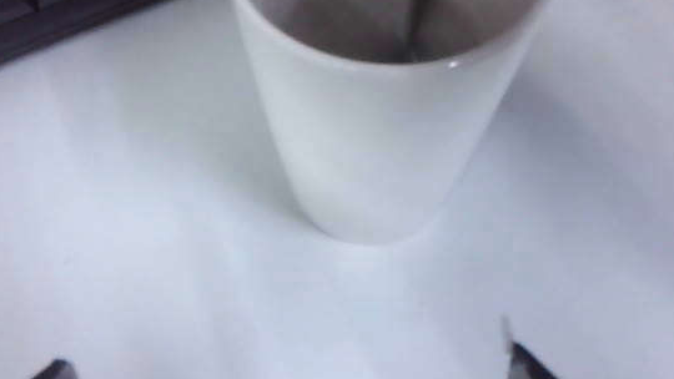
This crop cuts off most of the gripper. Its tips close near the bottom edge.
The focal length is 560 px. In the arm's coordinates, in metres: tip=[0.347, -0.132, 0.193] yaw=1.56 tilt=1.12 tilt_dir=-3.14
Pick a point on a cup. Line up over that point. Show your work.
Cup: pixel (390, 44)
Where the gripper would land: below the image
Gap right in the image ≈ 0.023 m
Gap up in the image ≈ 0.120 m
Image right, in the arm's axes = (cos(yaw), sin(yaw)) = (cos(1.56), sin(1.56)) = (0.011, 1.000)
Image up, in the arm's axes = (-sin(yaw), cos(yaw)) = (-1.000, 0.011)
Move = gap right × image right + gap up × image up = 0.023 × (0.011, 1.000) + 0.120 × (-1.000, 0.011) = (-0.120, 0.024) m
Target = tip + move = (0.347, -0.132) + (-0.120, 0.024) = (0.227, -0.108) m
Distance to move = √((-0.120)² + 0.024²) = 0.122 m
Already lined up (within 0.02 m)? 0.122 ≥ 0.02, so no
